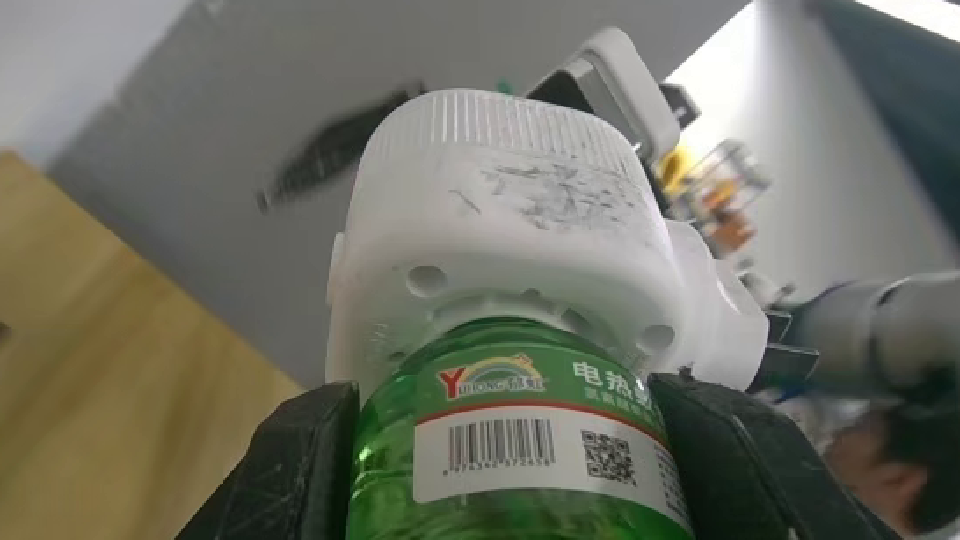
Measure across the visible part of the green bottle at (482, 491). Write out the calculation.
Physical span ≈ 3.5 cm
Opposite edges: (354, 480), (685, 510)
Apparent span = √((685 − 354)² + (510 − 480)²) = 332 px
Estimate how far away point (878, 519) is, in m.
0.06
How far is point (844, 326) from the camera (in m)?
0.32
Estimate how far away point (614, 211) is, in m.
0.10
